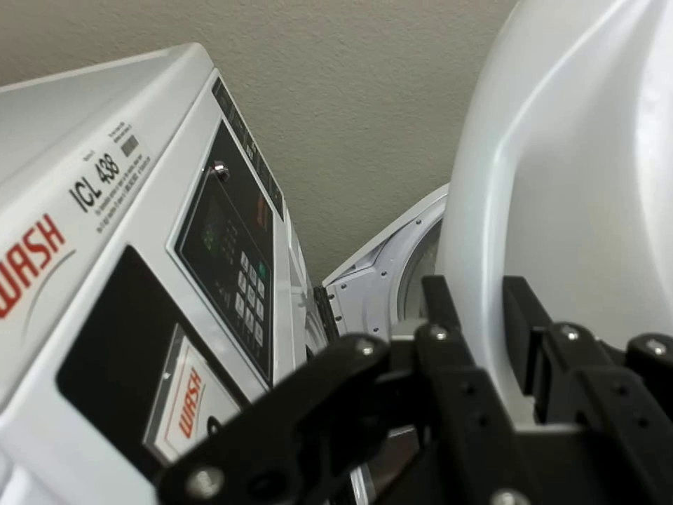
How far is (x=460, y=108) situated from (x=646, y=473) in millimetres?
840

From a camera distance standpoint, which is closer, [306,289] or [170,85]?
[170,85]

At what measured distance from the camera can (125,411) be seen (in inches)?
8.03

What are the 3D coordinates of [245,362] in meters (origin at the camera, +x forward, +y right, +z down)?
(0.343, -0.059, 0.072)

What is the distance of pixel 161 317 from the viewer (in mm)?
263

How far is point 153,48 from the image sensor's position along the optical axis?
76.9 centimetres

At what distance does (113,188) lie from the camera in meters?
0.272

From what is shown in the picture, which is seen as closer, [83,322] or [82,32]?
[83,322]

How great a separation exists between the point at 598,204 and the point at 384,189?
2.410ft

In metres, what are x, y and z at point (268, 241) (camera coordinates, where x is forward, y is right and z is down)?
(0.553, -0.071, -0.012)

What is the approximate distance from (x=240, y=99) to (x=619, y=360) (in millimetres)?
771

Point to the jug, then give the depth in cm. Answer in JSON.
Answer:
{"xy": [578, 210], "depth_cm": 17.5}

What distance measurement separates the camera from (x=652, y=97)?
169 millimetres

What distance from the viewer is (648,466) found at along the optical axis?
0.237 feet

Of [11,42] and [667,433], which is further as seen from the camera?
[11,42]

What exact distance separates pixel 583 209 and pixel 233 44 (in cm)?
70.9

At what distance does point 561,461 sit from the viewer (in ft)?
0.279

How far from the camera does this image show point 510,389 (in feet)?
0.491
